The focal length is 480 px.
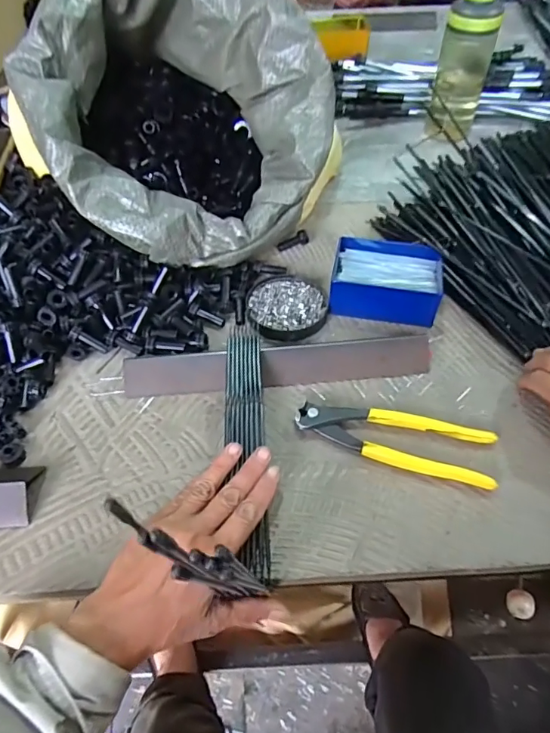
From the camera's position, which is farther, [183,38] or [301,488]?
[183,38]

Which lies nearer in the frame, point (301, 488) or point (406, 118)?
point (301, 488)

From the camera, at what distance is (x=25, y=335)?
45.1cm

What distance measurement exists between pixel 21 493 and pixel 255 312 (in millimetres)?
267

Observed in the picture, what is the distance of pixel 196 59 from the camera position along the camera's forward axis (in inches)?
21.68

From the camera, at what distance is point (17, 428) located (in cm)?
41.3

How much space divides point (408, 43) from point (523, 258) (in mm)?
718

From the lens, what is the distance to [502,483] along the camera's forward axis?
14.93 inches

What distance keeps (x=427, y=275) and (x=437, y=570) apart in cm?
29.2

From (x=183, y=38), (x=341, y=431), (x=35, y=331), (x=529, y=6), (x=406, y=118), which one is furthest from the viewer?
(x=529, y=6)

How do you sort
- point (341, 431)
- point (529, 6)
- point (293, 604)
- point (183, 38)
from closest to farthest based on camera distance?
point (341, 431) → point (183, 38) → point (293, 604) → point (529, 6)

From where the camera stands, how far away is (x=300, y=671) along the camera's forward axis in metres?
0.985

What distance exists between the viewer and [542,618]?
1030 mm

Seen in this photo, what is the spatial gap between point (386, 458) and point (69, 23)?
1.699 ft

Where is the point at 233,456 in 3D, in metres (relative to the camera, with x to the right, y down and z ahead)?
(-0.032, 0.070, 0.374)

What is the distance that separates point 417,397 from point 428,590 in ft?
2.542

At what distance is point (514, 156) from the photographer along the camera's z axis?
537 millimetres

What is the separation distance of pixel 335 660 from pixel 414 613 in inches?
7.22

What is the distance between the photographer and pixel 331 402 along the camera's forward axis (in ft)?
1.422

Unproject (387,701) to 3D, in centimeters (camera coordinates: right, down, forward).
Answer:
(11.4, 34.1, 48.8)

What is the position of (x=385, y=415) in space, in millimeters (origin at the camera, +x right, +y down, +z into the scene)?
(95, 43, 413)

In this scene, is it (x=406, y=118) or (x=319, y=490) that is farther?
(x=406, y=118)

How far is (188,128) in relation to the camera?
0.614m
